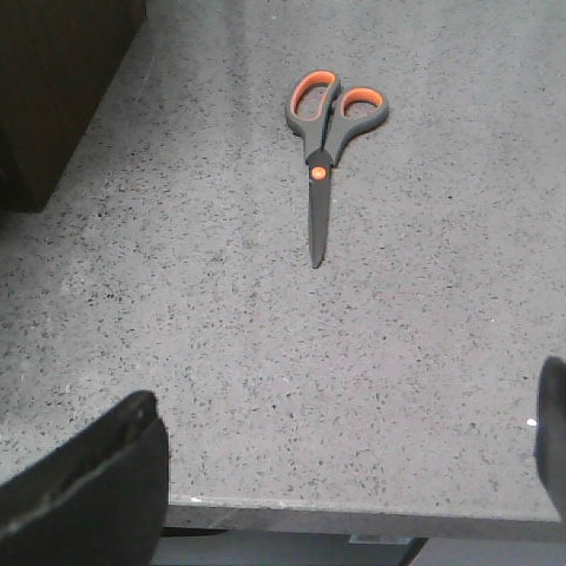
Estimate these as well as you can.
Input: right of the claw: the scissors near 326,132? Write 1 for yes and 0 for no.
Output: 0
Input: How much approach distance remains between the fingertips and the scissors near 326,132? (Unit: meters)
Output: 0.347
